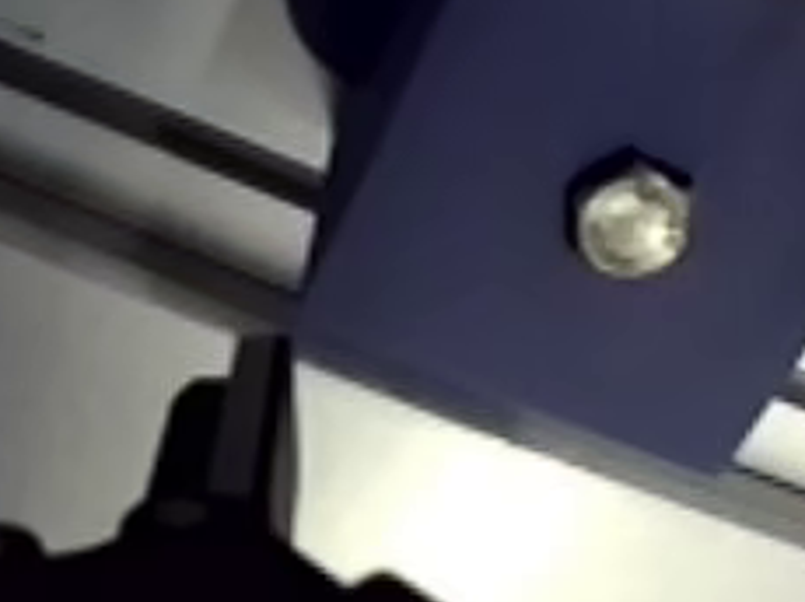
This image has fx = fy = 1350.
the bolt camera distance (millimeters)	190
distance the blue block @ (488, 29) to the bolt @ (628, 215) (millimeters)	34
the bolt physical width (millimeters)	16
